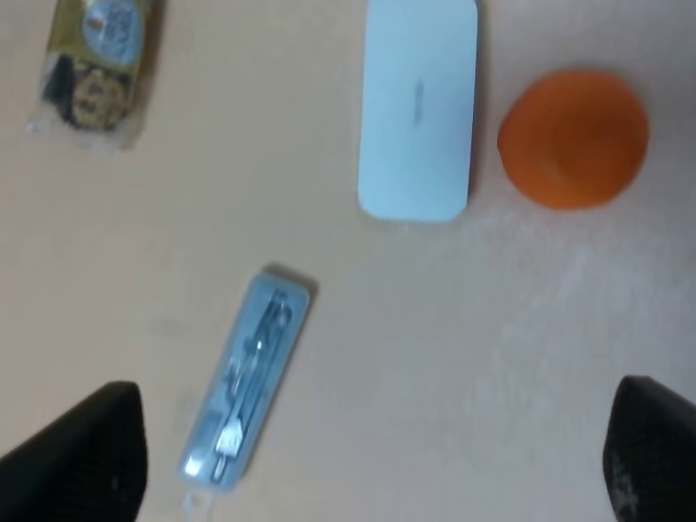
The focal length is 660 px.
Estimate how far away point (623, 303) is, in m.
0.34
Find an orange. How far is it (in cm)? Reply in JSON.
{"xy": [573, 135], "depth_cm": 31.8}
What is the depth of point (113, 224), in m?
0.37
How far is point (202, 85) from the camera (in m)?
0.37
